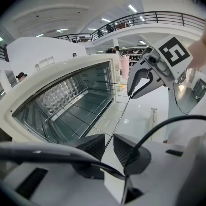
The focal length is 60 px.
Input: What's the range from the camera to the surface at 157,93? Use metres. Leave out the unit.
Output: 0.371
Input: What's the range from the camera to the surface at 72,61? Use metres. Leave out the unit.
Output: 0.104
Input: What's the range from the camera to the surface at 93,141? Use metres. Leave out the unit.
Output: 0.074
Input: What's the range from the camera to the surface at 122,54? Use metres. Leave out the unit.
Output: 3.028
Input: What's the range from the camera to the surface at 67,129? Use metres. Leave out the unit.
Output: 0.216
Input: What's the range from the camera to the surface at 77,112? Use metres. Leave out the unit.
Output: 0.282
